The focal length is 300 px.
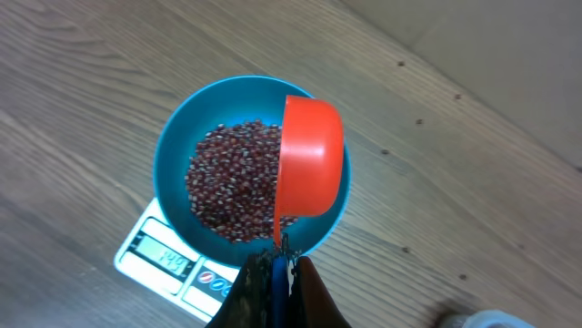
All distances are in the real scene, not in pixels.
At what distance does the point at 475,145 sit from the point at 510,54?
0.123 m

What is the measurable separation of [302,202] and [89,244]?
28.0cm

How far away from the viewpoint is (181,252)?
0.990 feet

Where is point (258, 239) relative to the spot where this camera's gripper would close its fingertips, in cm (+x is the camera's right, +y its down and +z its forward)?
(-2.9, 4.1, 19.8)

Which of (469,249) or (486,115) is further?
(486,115)

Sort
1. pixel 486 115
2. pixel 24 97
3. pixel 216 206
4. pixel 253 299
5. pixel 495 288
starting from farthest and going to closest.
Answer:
pixel 486 115 → pixel 495 288 → pixel 24 97 → pixel 216 206 → pixel 253 299

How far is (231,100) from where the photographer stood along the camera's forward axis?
28.6cm

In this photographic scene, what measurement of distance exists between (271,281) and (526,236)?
0.467 metres

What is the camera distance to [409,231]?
371 millimetres

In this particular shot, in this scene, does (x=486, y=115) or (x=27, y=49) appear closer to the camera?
(x=27, y=49)

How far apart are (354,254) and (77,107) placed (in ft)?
1.188

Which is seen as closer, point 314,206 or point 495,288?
point 314,206

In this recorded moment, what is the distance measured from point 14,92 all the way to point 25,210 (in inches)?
5.18

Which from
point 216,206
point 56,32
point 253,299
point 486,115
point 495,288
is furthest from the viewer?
point 486,115

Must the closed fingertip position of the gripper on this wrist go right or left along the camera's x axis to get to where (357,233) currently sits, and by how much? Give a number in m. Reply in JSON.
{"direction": "right", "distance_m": 0.084}

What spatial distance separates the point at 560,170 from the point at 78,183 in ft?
2.101

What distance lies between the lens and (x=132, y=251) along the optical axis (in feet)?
0.975

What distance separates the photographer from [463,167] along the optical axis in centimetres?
40.4

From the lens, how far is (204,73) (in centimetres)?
36.6

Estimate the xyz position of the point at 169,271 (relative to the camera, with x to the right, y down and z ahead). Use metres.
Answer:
(-0.121, 0.111, 0.299)

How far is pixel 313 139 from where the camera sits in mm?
132

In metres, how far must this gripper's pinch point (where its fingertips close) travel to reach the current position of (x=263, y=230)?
0.202

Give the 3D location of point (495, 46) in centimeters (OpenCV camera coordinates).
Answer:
(25.4, -14.3, 35.9)

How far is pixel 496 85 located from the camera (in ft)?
1.316

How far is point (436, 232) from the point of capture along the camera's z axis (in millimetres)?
377

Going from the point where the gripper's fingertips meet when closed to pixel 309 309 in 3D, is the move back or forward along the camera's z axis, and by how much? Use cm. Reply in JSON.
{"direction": "back", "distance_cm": 3.3}

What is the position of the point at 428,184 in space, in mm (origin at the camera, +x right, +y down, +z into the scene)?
(186, 29, 390)
